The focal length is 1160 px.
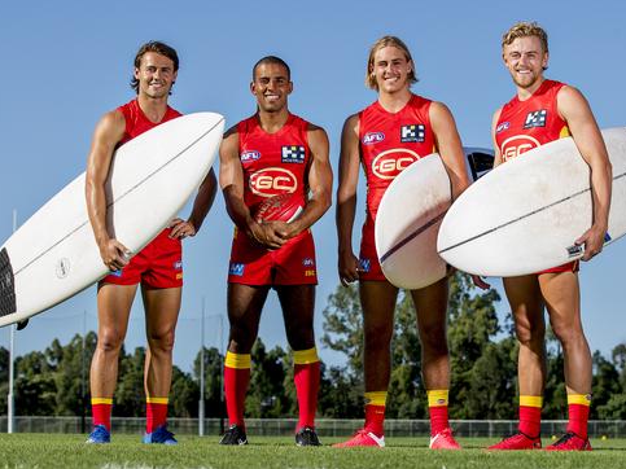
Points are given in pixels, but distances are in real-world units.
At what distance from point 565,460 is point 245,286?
2199mm

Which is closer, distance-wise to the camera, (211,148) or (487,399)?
(211,148)

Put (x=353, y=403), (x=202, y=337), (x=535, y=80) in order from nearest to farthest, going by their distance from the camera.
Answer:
(x=535, y=80) → (x=202, y=337) → (x=353, y=403)

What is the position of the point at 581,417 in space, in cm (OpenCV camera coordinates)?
(134, 92, 577)

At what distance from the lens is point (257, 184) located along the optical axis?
20.9 ft

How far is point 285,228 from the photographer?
6194 mm

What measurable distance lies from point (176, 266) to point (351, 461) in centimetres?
222

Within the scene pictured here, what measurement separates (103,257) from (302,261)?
109 cm

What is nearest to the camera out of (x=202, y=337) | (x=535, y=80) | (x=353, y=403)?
(x=535, y=80)

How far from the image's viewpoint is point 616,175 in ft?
20.1

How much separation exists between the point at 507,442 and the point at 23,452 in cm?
238

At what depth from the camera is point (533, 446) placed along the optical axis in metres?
5.87

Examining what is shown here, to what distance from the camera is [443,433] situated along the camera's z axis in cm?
615

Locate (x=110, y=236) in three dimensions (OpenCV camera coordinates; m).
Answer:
(-1.13, 0.01, 6.47)

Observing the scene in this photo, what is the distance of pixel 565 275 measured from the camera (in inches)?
227

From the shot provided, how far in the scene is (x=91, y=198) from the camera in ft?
21.1

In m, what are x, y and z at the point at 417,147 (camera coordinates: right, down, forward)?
(0.57, -0.47, 6.25)

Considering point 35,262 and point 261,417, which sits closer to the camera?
point 35,262

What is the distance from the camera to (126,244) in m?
6.37

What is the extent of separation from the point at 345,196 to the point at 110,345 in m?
1.56

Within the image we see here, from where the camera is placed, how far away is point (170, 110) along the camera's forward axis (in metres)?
6.81

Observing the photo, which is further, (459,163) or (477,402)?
(477,402)

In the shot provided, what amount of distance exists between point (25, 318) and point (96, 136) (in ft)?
4.04
